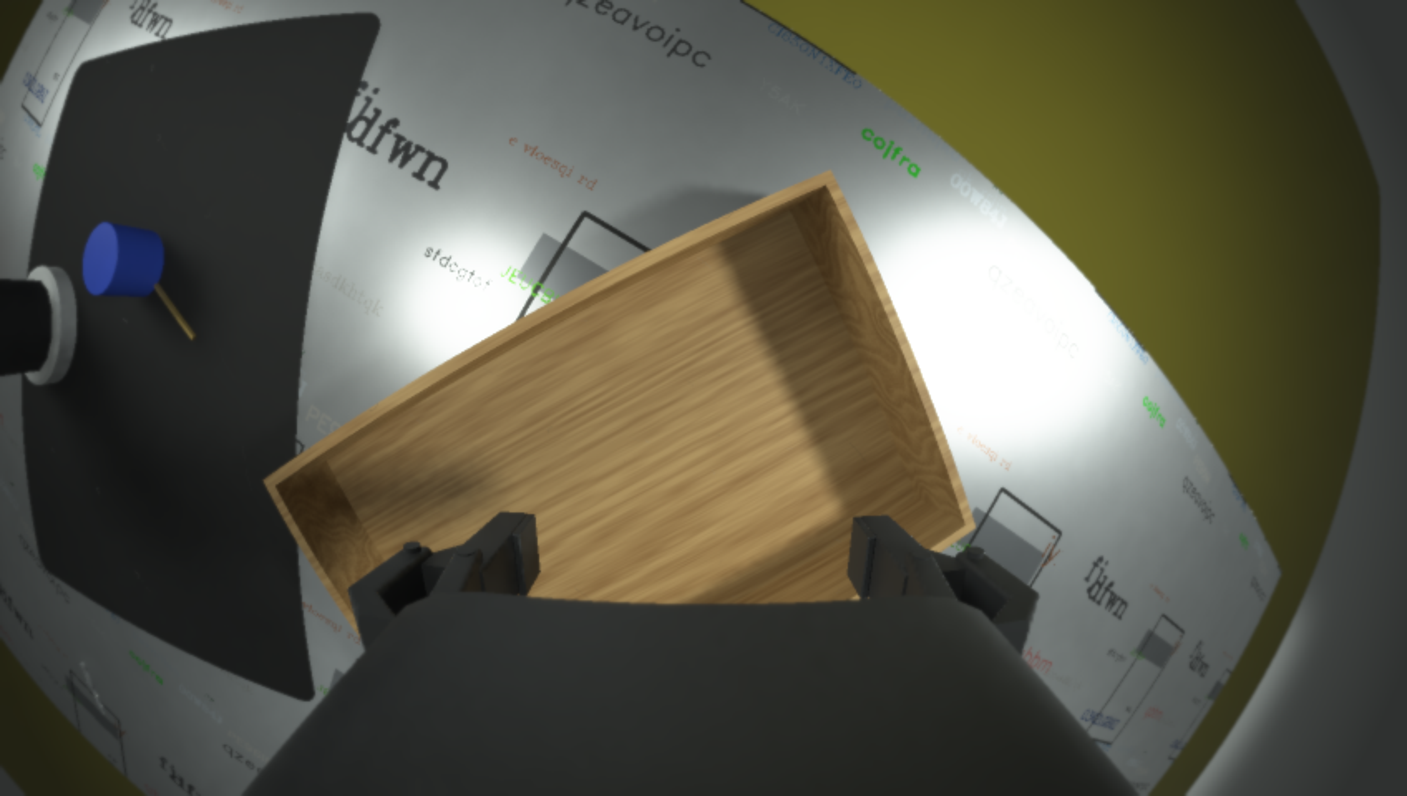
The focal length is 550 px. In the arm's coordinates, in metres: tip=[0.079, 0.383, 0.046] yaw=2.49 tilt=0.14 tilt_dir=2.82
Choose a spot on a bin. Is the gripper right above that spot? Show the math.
Bin: at (659, 427)
Going straight down, the gripper lands at: (662, 454)
Offset right in the picture ≈ -0.002 m
Offset up in the picture ≈ 0.014 m
Picture right, in the arm's axes = (cos(yaw), sin(yaw)) = (cos(2.49), sin(2.49)) = (-0.795, 0.606)
Picture up, in the arm's axes = (-sin(yaw), cos(yaw)) = (-0.606, -0.795)
Move = offset right * picture right + offset up * picture up = -0.002 * (-0.795, 0.606) + 0.014 * (-0.606, -0.795) = (-0.007, -0.012) m
Goal = tip + move = (0.079, 0.383) + (-0.007, -0.012) = (0.072, 0.371) m
Distance to move = sqrt((-0.007)^2 + (-0.012)^2) = 0.014 m
Lined up (within 0.02 m)? 0.014 < 0.02, so yes
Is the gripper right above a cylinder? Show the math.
Cylinder: at (121, 261)
Going straight down, the gripper lands at: (662, 454)
Offset right in the picture ≈ -0.328 m
Offset up in the picture ≈ 0.116 m
Picture right, in the arm's axes = (cos(yaw), sin(yaw)) = (cos(2.49), sin(2.49)) = (-0.795, 0.606)
Picture up, in the arm's axes = (-sin(yaw), cos(yaw)) = (-0.606, -0.795)
Move = offset right * picture right + offset up * picture up = -0.328 * (-0.795, 0.606) + 0.116 * (-0.606, -0.795) = (0.190, -0.291) m
Goal = tip + move = (0.079, 0.383) + (0.190, -0.291) = (0.269, 0.092) m
Distance to move = sqrt(0.190^2 + (-0.291)^2) = 0.348 m
Lined up (within 0.02 m)? 0.348 >= 0.02, so no
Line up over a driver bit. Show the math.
Driver bit: at (175, 312)
Going straight down, the gripper lands at: (662, 454)
Offset right in the picture ≈ -0.310 m
Offset up in the picture ≈ 0.084 m
Picture right, in the arm's axes = (cos(yaw), sin(yaw)) = (cos(2.49), sin(2.49)) = (-0.795, 0.606)
Picture up, in the arm's axes = (-sin(yaw), cos(yaw)) = (-0.606, -0.795)
Move = offset right * picture right + offset up * picture up = -0.310 * (-0.795, 0.606) + 0.084 * (-0.606, -0.795) = (0.196, -0.255) m
Goal = tip + move = (0.079, 0.383) + (0.196, -0.255) = (0.275, 0.128) m
Distance to move = sqrt(0.196^2 + (-0.255)^2) = 0.322 m
Lined up before moving (within 0.02 m)? 0.322 >= 0.02, so no
